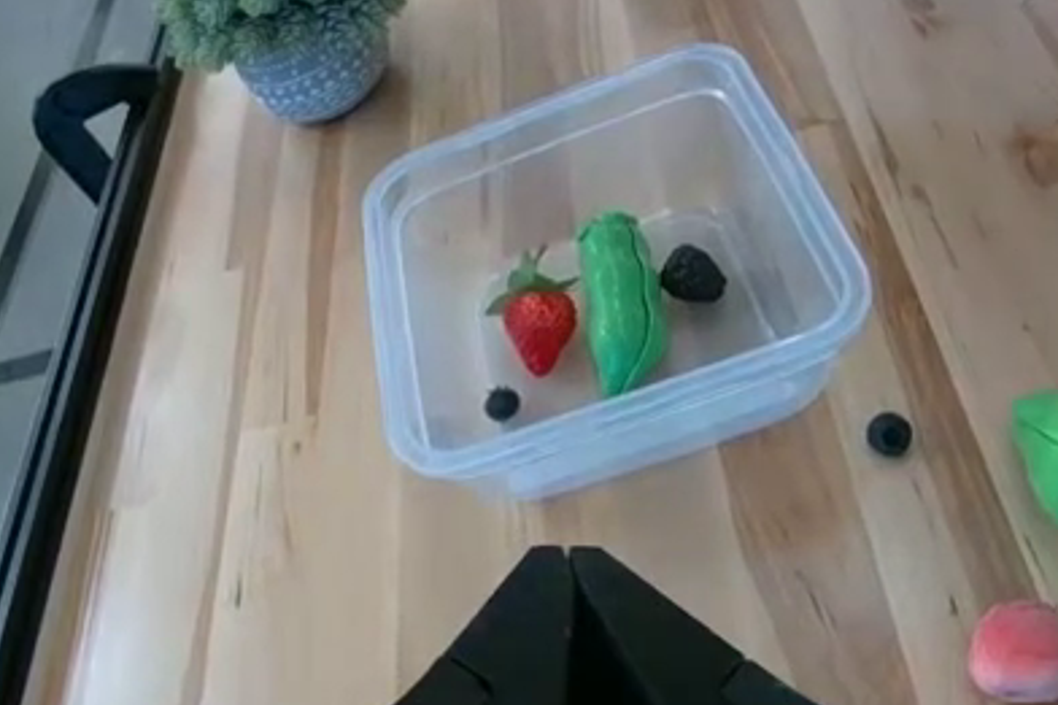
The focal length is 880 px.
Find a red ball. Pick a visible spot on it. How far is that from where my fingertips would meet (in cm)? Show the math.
Where the fingertips would meet: pixel (581, 593), depth ≈ 11.0 cm
Red ball: pixel (1024, 636), depth ≈ 24.9 cm
Forward = object depth - fingertip depth = 24.9 - 11.0 = 13.9 cm
Right of the fingertips ≈ 14.0 cm
Down from the fingertips ≈ 3.7 cm
Straight-line distance = sqrt(forward^2 + right^2 + down^2) = sqrt(13.9^2 + 14.0^2 + 3.7^2) = 20.1 cm
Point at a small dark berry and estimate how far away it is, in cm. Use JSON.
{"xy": [503, 401], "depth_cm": 36.9}
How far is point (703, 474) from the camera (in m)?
0.329
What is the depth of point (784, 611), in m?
0.292
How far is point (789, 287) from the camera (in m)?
0.347
